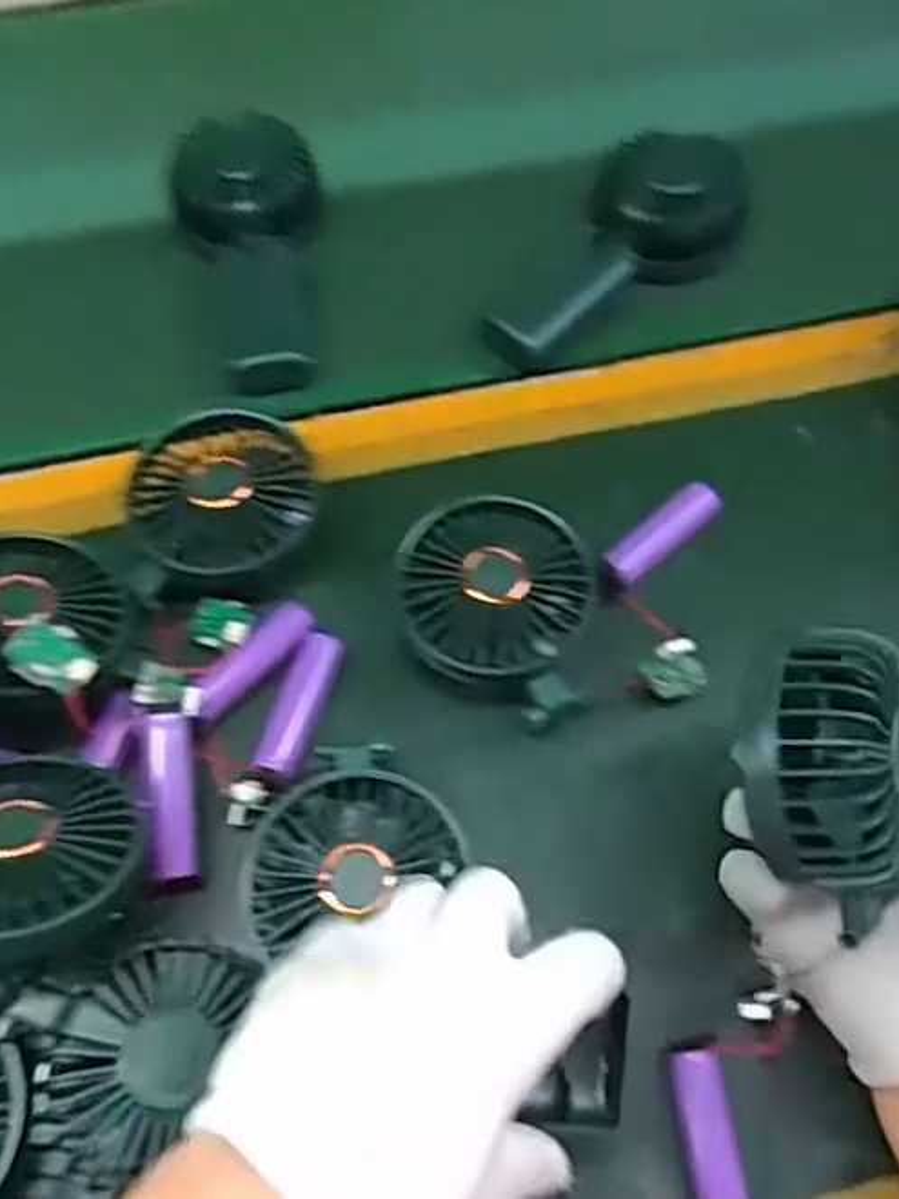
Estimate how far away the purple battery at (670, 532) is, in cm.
48.7
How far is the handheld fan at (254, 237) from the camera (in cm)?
56.9
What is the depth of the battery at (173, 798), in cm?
41.1
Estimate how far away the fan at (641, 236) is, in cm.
56.7
